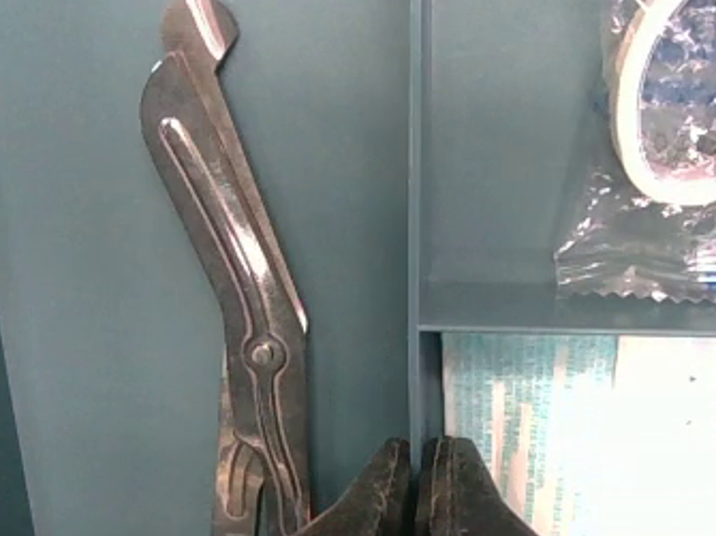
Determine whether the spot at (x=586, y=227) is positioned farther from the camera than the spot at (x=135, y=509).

no

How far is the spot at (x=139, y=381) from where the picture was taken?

approximately 143mm

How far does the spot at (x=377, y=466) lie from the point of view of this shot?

approximately 123mm

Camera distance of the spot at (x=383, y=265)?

approximately 132mm

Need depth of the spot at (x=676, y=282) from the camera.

approximately 122mm

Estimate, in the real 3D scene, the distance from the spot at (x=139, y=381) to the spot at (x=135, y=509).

approximately 25mm

